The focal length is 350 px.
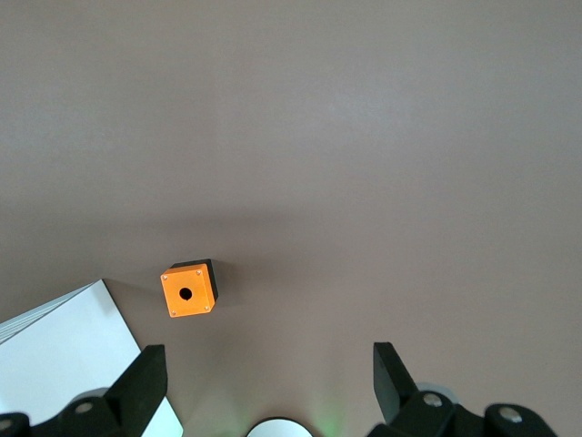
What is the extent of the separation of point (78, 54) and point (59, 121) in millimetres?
119

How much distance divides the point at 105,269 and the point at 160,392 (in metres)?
0.593

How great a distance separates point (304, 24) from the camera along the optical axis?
56.8cm

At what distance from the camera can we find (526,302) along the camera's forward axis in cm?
64.8

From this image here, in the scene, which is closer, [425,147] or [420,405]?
[420,405]

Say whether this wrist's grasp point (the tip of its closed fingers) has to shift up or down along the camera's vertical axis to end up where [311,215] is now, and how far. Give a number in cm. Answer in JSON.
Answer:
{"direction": "up", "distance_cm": 6.8}

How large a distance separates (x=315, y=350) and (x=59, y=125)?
0.617 meters

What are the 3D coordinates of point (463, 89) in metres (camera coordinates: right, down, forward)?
(0.283, -0.217, 0.581)

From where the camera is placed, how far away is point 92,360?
550 millimetres

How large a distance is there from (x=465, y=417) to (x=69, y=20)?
2.435 feet

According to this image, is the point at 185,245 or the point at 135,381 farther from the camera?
the point at 185,245

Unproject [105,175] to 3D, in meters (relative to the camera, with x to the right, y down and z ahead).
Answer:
(-0.335, -0.080, 0.623)

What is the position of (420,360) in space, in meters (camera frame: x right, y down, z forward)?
(0.246, 0.270, 0.675)

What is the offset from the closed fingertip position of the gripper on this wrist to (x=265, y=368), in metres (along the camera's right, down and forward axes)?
(-0.042, 0.230, 0.523)

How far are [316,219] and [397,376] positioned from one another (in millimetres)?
512

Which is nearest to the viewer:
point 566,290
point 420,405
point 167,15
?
point 420,405

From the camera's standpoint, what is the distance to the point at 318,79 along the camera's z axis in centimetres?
58.4

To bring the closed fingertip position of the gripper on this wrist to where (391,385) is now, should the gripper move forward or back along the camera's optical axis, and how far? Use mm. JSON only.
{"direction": "back", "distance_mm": 44}

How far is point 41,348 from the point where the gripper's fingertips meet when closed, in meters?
0.466

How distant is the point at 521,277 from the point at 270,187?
0.487 metres

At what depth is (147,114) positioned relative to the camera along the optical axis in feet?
1.974

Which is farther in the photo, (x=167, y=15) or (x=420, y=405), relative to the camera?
(x=167, y=15)

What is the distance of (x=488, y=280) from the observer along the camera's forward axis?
0.642 m

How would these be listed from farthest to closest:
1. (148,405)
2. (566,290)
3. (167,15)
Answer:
(566,290)
(167,15)
(148,405)

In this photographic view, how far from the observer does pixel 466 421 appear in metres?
0.101

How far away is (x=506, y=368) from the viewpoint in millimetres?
674

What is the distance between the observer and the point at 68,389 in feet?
1.595
